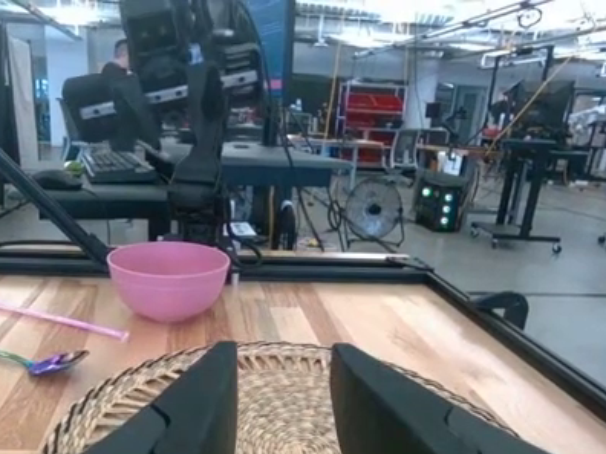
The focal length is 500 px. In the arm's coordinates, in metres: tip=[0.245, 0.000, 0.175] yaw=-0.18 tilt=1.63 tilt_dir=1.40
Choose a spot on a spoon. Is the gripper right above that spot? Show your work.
Spoon: pixel (58, 361)
Spot straight below the gripper: below the picture
Gap right in the picture ~ -0.178 m
Gap up in the picture ~ 0.339 m
Picture right, in the arm's axes = (cos(yaw), sin(yaw)) = (cos(-0.18), sin(-0.18)) = (0.984, -0.179)
Picture up, in the arm's axes = (-sin(yaw), cos(yaw)) = (0.179, 0.984)
Move = gap right * picture right + gap up * picture up = -0.178 * (0.984, -0.179) + 0.339 * (0.179, 0.984) = (-0.114, 0.365) m
Target = tip + move = (0.245, 0.000) + (-0.114, 0.365) = (0.131, 0.365) m
Distance to move = sqrt((-0.114)**2 + 0.365**2) = 0.382 m
Lined up (within 0.02 m)? 0.382 >= 0.02, so no
